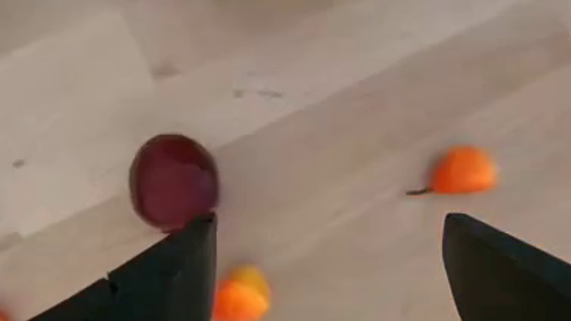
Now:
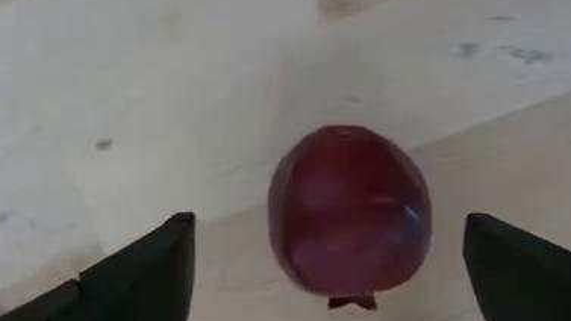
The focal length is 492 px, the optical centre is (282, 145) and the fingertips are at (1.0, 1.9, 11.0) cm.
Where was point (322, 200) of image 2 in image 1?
[153, 167]
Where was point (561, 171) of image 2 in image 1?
[292, 157]
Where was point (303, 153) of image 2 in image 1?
[145, 149]
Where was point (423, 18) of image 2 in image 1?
[212, 78]
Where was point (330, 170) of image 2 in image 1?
[156, 152]
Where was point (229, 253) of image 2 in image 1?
[107, 226]
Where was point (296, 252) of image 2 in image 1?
[145, 203]
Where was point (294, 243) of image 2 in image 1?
[143, 197]
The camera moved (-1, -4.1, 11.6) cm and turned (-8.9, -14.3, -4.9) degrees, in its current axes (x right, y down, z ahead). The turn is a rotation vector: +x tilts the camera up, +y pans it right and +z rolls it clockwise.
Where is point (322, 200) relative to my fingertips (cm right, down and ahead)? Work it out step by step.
Match in image 1: (153, 167)
Lens distortion: small
With the camera's turn undone = (153, 167) rotated by (8.9, 14.3, 4.9) degrees = (280, 85)
Parallax in y = 85 - 200 = -115 px
Pixels from centre = 85 - 145 = -60 px
Depth = (focal length * move down - pixels from centre * move ahead) / parallax = (492 * (-4.1) - (-60) * 11.6) / (-115) = (-2017.2 - (-696)) / (-115) = -1321.2 / (-115) = 11.5 cm
Right of the camera = (x - centre x) * depth / focal length = (322 - 282) * 11.5 / 492 = 0.9 cm
Down from the camera = (y - centre y) * depth / focal length = (200 - 145) * 11.5 / 492 = 1.3 cm
Offset = (right, down, depth) - fingertips = (0.9, 1.3, 11.5) - (1.0, 1.9, 11.0) = (-0.1, -0.6, 0.5) cm
Is that point where the fingertips would close? maybe
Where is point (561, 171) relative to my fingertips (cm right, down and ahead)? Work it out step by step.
Match in image 1: (292, 157)
Lens distortion: small
With the camera's turn undone = (292, 157) rotated by (8.9, 14.3, 4.9) degrees = (421, 85)
Parallax in x = 421 - 561 = -140 px
Pixels from centre = 421 - 282 = 139 px
Depth = (focal length * move right - pixels from centre * move ahead) / parallax = (492 * (-1) - 139 * 11.6) / (-140) = (-492 - 1612.4) / (-140) = -2104.4 / (-140) = 15.0 cm
Right of the camera = (x - centre x) * depth / focal length = (561 - 282) * 15.0 / 492 = 8.5 cm
Down from the camera = (y - centre y) * depth / focal length = (171 - 145) * 15.0 / 492 = 0.8 cm
Offset = (right, down, depth) - fingertips = (8.5, 0.8, 15.0) - (1.0, 1.9, 11.0) = (7.5, -1.1, 4.0) cm
Is that point where the fingertips would close? no
